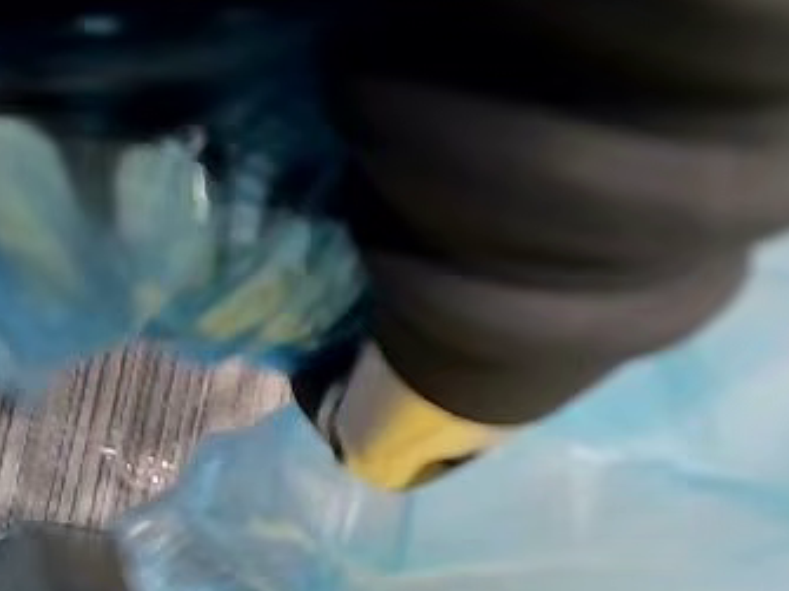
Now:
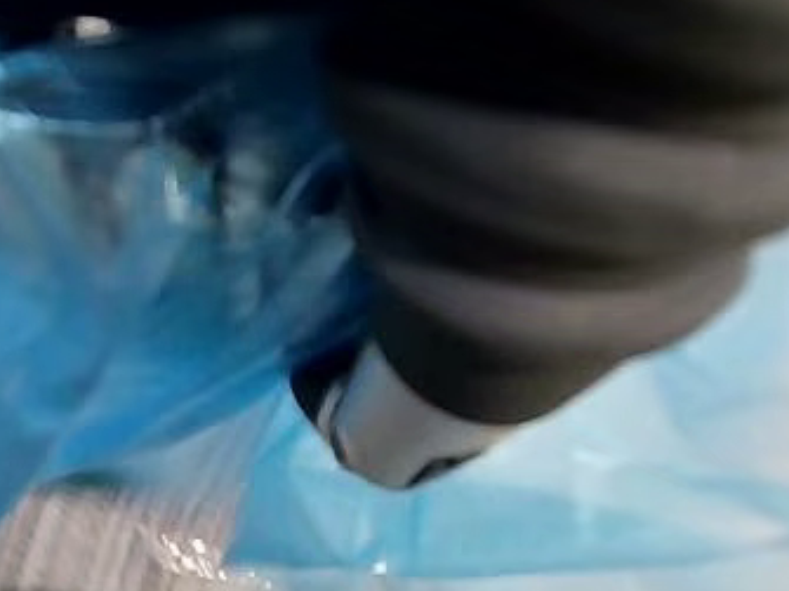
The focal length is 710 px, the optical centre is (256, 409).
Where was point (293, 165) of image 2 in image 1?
on the gripper
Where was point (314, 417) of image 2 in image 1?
on the gripper
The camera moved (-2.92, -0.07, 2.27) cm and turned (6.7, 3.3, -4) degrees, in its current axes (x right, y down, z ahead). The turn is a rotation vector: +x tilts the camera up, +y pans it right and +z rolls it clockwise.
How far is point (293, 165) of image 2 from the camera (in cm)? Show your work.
Same point in image 1: it moves with the camera, so can't triangulate
Estimated depth ≈ 8.9 cm
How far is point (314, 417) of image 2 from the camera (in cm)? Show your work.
Same point in image 1: it moves with the camera, so can't triangulate
Estimated depth ≈ 11.4 cm
